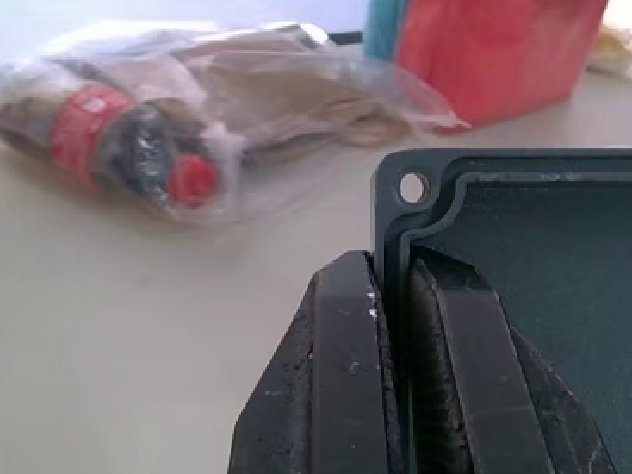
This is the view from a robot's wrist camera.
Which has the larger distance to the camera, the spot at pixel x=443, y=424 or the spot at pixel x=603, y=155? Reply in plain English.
Between the spot at pixel x=443, y=424 and the spot at pixel x=603, y=155, the object deeper in the scene is the spot at pixel x=603, y=155.

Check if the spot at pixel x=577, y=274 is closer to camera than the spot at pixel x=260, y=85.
yes

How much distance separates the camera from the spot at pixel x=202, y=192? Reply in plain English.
The spot at pixel x=202, y=192 has a depth from the camera of 42.3 centimetres.

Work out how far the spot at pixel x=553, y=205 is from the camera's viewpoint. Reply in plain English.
Relative to the camera, the spot at pixel x=553, y=205 sits at a depth of 10.4 centimetres.

